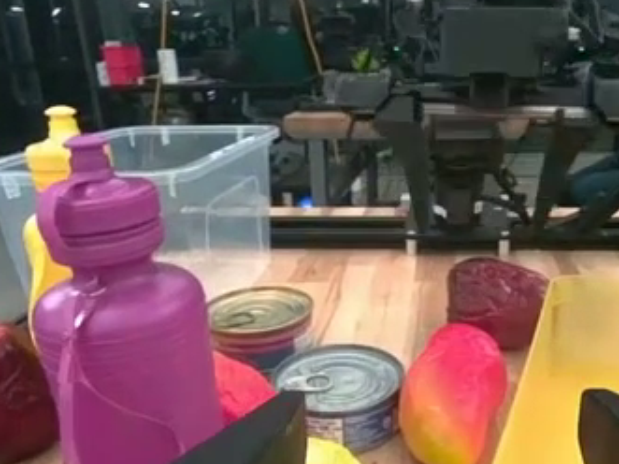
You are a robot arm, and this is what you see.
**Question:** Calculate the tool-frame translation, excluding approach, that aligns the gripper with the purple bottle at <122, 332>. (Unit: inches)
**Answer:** left: 4.7 in and down: 1.5 in

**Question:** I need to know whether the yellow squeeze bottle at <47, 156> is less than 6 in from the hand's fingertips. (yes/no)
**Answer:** no

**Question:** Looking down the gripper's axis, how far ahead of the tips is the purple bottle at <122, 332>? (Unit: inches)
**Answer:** 4.7 in

